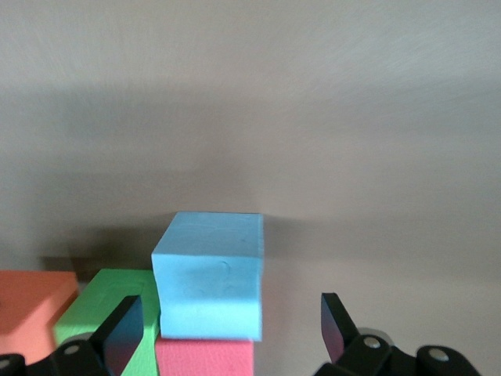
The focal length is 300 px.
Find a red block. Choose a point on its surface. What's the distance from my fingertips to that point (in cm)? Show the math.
Where the fingertips would meet: at (232, 299), depth ≈ 16.4 cm
Red block: at (180, 356), depth ≈ 19.0 cm
Forward = object depth - fingertip depth = 19.0 - 16.4 = 2.6 cm
Right of the fingertips ≈ -3.5 cm
Down from the fingertips ≈ 4.6 cm
Total distance = √(forward² + right² + down²) = √(2.6² + (-3.5)² + 4.6²) = 6.3 cm
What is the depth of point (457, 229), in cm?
22.5
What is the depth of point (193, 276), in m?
0.171
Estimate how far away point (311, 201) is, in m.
0.219
